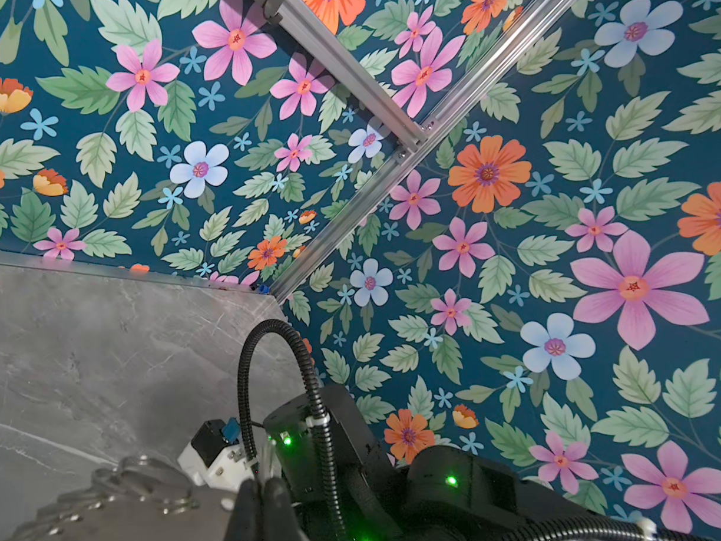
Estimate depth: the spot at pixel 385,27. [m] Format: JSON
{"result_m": 0.549}
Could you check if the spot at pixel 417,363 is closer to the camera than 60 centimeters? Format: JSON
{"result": false}
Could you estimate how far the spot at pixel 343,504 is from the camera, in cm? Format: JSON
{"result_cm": 25.4}
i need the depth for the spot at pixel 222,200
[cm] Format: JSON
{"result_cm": 58.9}
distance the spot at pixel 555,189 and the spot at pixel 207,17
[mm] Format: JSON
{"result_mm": 548}
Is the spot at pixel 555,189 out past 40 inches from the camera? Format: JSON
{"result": false}
